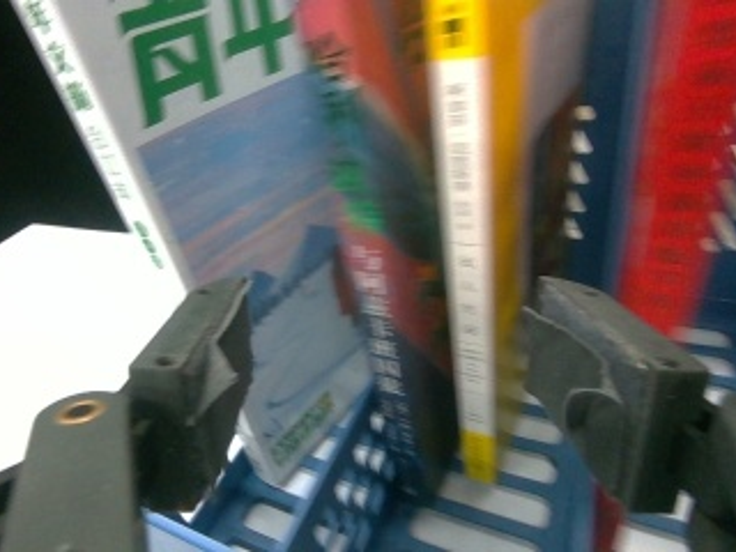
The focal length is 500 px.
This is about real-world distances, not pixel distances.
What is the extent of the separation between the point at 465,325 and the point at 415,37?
102mm

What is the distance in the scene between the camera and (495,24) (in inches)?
5.35

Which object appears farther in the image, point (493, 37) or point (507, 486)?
point (507, 486)

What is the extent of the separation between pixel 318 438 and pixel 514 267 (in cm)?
15.2

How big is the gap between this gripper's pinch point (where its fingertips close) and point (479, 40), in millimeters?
75

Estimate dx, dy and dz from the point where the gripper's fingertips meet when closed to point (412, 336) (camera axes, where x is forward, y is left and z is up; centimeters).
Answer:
(7.8, -1.3, -1.7)

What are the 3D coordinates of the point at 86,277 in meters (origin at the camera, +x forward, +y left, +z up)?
(0.486, 0.282, -0.001)

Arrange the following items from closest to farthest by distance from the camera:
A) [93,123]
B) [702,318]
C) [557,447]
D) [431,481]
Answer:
[93,123] < [431,481] < [557,447] < [702,318]

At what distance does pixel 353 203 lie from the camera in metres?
0.151

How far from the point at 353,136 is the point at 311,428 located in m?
0.188

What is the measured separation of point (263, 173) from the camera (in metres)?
0.215

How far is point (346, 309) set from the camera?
0.284 meters

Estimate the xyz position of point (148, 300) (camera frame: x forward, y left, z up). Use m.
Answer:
(0.437, 0.197, -0.022)

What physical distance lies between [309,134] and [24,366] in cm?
32.3

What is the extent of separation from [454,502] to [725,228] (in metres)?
0.210

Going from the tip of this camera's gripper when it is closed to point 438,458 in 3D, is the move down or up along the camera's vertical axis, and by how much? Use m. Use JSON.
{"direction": "down", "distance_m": 0.080}

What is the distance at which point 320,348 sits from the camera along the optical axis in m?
0.271

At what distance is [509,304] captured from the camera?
0.207 m

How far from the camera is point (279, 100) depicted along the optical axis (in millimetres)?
215

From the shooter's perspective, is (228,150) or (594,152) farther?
(594,152)

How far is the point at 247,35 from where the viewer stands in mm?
196

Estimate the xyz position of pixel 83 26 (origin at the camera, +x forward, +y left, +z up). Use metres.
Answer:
(0.144, 0.085, 0.075)

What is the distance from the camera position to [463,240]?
0.556 ft

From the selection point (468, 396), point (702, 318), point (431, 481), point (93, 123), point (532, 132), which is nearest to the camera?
point (93, 123)

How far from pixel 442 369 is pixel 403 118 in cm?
11.5

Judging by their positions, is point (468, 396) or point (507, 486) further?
point (507, 486)

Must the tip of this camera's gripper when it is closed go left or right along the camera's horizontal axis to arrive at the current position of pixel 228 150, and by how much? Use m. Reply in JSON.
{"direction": "left", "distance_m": 0.059}
